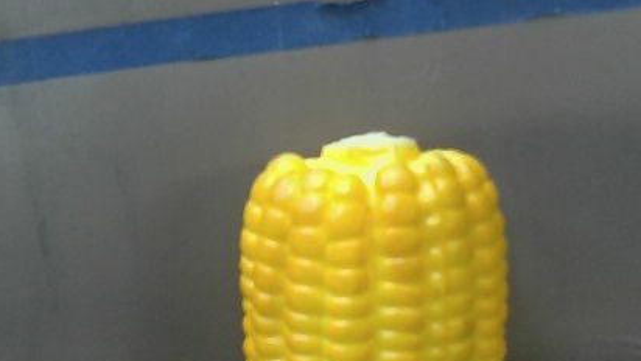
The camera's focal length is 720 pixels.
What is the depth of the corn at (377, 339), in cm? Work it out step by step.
Physical span ~ 4.8 cm
Edges: (245, 339), (503, 339)
Span in the image = 503 - 245 = 258 px
Distance from the camera = focal length * physical span / span in the image = 720 * 4.8 / 258 = 13.4 cm
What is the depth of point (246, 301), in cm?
14.0
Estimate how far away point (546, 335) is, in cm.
16.8
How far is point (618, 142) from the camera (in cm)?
16.1
